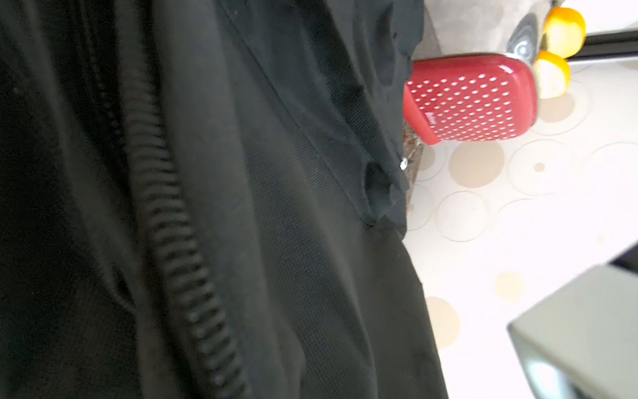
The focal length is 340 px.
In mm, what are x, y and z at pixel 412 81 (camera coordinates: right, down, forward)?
(136, -164, 564)

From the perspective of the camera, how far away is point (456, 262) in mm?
785

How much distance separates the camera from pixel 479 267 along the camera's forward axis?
0.763 metres

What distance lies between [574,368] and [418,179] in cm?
83.8

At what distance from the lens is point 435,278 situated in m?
0.798

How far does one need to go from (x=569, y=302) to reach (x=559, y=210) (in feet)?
2.544

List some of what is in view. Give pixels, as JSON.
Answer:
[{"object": "zip teeth", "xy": [180, 253]}]

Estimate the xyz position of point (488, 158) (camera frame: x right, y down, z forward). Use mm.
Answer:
(359, -76, 808)

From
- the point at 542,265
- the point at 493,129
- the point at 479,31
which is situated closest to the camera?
the point at 479,31

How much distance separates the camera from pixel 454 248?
795 millimetres

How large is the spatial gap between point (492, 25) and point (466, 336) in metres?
0.542

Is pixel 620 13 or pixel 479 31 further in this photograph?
pixel 620 13

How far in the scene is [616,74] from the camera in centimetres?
73.8

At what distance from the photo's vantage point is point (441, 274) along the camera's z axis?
0.794 m

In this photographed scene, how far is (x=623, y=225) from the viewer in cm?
67.2

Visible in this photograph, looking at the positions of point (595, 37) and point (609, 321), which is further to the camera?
point (595, 37)

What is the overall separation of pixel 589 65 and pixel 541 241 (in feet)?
1.086

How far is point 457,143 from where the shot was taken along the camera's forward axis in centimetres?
84.8
